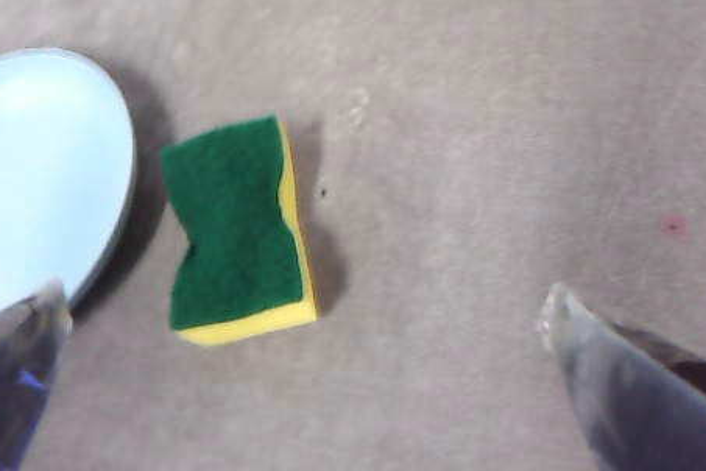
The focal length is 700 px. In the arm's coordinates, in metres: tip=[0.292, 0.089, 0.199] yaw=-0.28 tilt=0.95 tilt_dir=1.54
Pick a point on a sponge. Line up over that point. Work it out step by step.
Sponge: at (239, 226)
Where the gripper would land: (454, 460)
Offset right in the picture ≈ -0.085 m
Offset up in the picture ≈ 0.100 m
Picture right, in the arm's axes = (cos(yaw), sin(yaw)) = (cos(-0.28), sin(-0.28)) = (0.961, -0.276)
Picture up, in the arm's axes = (-sin(yaw), cos(yaw)) = (0.276, 0.961)
Move = offset right × picture right + offset up × picture up = -0.085 × (0.961, -0.276) + 0.100 × (0.276, 0.961) = (-0.054, 0.120) m
New position = tip + move = (0.292, 0.089) + (-0.054, 0.120) = (0.238, 0.209) m
Length of the move = √((-0.054)² + 0.120²) = 0.132 m
Lined up before the move (within 0.02 m)? 0.132 ≥ 0.02, so no
